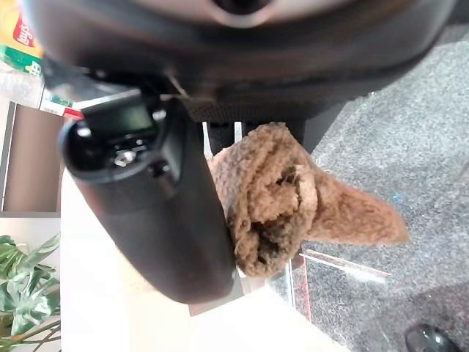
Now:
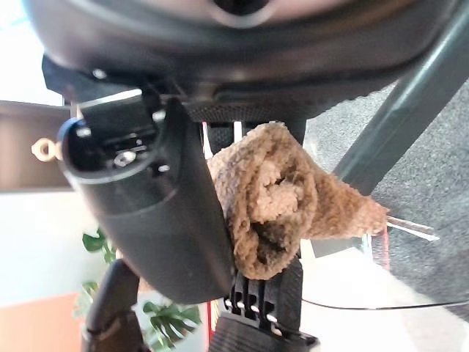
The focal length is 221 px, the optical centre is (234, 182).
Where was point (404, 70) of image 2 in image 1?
on the gripper
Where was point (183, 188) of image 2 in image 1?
on the gripper
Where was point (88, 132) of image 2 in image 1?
on the gripper
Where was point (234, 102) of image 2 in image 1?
on the gripper
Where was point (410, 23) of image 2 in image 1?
on the gripper
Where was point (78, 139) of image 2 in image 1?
on the gripper
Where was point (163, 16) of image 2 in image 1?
on the gripper
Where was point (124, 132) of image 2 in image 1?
on the gripper
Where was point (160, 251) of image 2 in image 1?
on the gripper
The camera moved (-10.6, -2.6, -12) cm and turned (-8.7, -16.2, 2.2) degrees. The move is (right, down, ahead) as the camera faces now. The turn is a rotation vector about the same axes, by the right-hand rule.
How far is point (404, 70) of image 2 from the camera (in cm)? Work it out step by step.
Match in image 1: it moves with the camera, so can't triangulate
Estimated depth ≈ 5.7 cm
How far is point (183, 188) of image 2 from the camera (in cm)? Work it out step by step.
Match in image 1: it moves with the camera, so can't triangulate
Estimated depth ≈ 6.5 cm
